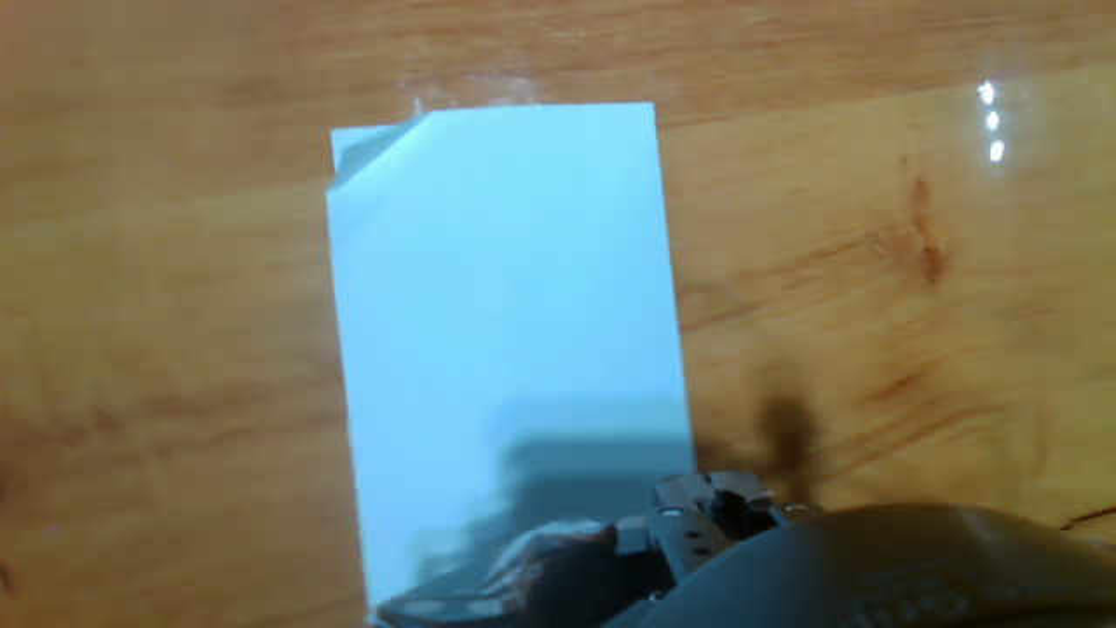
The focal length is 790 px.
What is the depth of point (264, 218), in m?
0.353
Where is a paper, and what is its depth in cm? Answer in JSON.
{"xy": [506, 290], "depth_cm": 35.9}
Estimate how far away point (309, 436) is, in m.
0.354
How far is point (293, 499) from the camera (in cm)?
35.3
